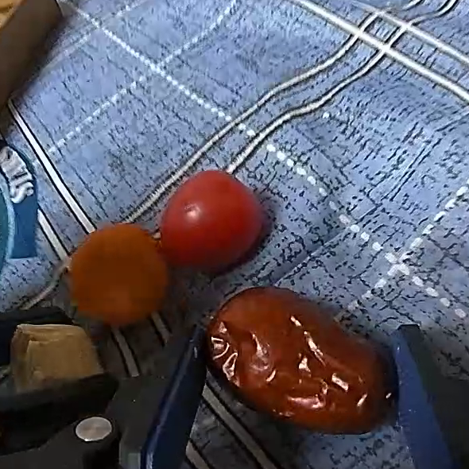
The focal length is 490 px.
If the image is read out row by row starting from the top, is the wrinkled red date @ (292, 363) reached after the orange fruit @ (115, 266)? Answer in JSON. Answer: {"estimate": "yes"}
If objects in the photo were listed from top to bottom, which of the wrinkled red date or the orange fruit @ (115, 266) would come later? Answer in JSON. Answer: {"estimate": "the wrinkled red date"}
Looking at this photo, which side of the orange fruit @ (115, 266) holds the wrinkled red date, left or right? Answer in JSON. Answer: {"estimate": "right"}
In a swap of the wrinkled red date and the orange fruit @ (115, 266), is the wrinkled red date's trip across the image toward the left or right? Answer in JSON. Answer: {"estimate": "left"}
